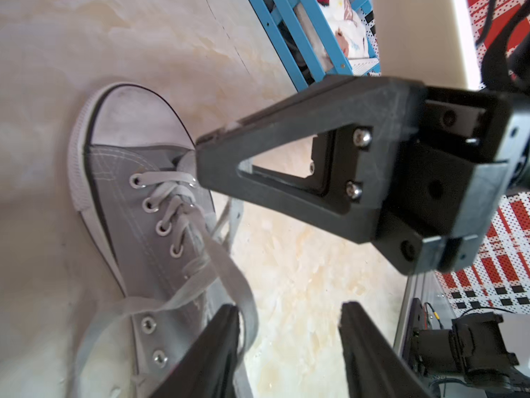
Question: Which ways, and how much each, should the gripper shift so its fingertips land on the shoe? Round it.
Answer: 4 inches to the left, 0 inches up and 3 inches forward.

